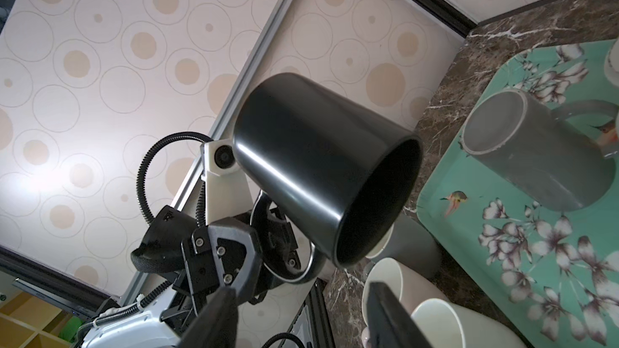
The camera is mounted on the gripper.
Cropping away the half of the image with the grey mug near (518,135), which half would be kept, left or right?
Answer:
Left.
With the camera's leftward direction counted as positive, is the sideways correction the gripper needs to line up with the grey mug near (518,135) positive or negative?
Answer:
Negative.
